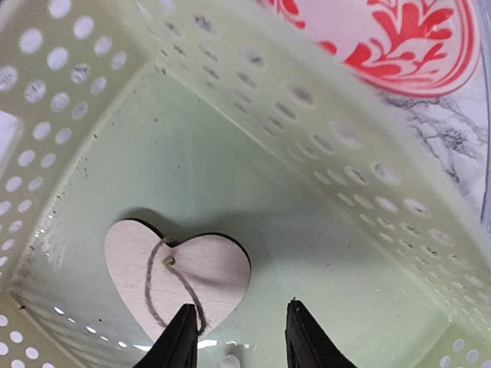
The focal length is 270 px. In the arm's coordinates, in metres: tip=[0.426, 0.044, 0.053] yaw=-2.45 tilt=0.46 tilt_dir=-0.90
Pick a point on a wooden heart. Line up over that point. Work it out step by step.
Wooden heart: pixel (212, 262)
Going straight down, the gripper lands at: (240, 287)
Gap right in the picture ~ -0.013 m
Gap up in the picture ~ 0.014 m
Picture right, in the arm's axes = (cos(yaw), sin(yaw)) = (cos(-2.45), sin(-2.45)) = (-0.770, -0.638)
Picture up, in the arm's axes = (-sin(yaw), cos(yaw)) = (0.638, -0.770)
Move = gap right * picture right + gap up * picture up = -0.013 * (-0.770, -0.638) + 0.014 * (0.638, -0.770) = (0.019, -0.002) m
Goal = tip + move = (0.426, 0.044) + (0.019, -0.002) = (0.445, 0.042) m
Length of the move = sqrt(0.019**2 + (-0.002)**2) = 0.019 m
Already lined up (within 0.02 m)? 0.019 < 0.02, so yes
